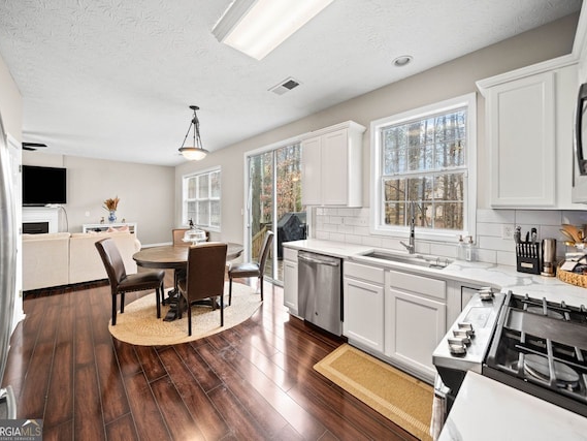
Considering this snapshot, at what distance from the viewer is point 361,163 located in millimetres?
3069

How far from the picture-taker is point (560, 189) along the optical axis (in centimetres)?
156

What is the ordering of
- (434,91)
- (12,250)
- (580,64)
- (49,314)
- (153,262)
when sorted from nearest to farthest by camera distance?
(12,250) < (580,64) < (434,91) < (153,262) < (49,314)

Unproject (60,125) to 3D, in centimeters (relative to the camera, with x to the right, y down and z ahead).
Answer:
(-380, -155, 458)

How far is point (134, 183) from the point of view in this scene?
8129mm

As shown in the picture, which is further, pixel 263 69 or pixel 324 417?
pixel 263 69

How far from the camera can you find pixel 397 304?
207cm

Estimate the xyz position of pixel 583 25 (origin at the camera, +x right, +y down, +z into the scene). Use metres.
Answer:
(1.53, -1.03, 1.31)

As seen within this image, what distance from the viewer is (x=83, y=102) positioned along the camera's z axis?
3.57m

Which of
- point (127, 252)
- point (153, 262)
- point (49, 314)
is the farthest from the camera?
point (127, 252)

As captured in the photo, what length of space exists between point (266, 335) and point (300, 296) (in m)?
0.53

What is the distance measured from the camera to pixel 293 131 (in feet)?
13.4

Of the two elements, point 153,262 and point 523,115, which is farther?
point 153,262

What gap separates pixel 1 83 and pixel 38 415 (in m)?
2.79

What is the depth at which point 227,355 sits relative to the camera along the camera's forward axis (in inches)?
95.8

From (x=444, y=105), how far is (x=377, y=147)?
759mm

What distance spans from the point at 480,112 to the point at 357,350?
2.35 meters

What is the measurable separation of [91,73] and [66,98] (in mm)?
1015

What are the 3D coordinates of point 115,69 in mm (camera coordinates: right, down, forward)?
(-1731, -1469, 2695)

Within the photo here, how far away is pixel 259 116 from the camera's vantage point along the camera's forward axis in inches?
154

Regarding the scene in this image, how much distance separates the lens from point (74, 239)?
4.44 m

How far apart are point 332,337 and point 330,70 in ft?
8.75
